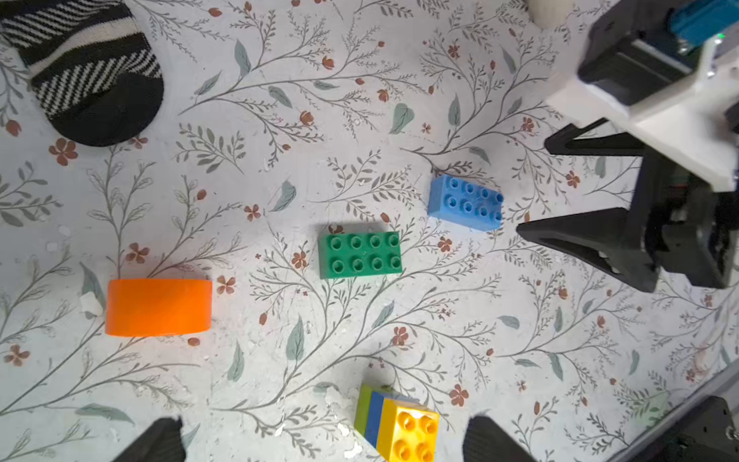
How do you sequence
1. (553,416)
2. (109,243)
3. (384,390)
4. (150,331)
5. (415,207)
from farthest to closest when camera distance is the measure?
(553,416)
(415,207)
(384,390)
(109,243)
(150,331)

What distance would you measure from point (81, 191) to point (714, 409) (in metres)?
0.641

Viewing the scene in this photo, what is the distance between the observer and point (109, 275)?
0.679 ft

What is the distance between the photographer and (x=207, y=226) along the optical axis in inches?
9.25

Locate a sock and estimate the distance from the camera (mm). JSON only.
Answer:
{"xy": [81, 48], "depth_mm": 207}

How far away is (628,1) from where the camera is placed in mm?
156

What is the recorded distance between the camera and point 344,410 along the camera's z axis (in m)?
0.255

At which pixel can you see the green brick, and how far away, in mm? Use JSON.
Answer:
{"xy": [360, 255], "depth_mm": 260}

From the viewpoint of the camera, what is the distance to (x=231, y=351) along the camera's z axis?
0.230 m

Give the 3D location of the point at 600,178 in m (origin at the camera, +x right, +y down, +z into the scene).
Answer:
(0.250, -0.053, 0.406)

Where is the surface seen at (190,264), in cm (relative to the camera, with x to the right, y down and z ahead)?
(-12.7, 2.3, 22.7)

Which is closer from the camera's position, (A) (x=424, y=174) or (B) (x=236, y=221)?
(B) (x=236, y=221)

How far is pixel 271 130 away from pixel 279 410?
7.82 inches

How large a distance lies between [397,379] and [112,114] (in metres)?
0.274

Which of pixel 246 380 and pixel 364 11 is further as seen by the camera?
pixel 364 11

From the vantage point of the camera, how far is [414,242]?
300mm

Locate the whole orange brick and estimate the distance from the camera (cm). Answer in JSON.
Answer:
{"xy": [159, 307], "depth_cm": 18.9}

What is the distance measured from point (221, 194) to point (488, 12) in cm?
32.1

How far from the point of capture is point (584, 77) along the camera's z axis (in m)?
0.168

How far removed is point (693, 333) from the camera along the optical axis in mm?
435
